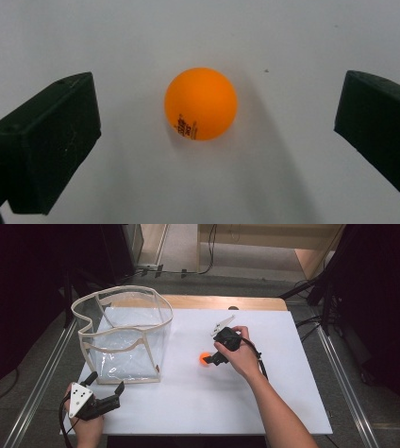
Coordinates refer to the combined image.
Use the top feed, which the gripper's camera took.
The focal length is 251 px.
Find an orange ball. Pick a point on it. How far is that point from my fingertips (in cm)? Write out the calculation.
Where the fingertips would meet: pixel (219, 100), depth ≈ 11.2 cm
Orange ball: pixel (200, 103), depth ≈ 12.2 cm
Ahead = object depth − fingertip depth = 12.2 − 11.2 = 1.0 cm
Right of the fingertips ≈ -0.8 cm
Down from the fingertips ≈ 0.2 cm
Total distance = √(ahead² + right² + down²) = √(1.0² + (-0.8)² + 0.2²) = 1.3 cm
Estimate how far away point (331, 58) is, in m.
0.17
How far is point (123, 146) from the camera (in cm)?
15.5
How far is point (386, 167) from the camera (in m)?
0.07
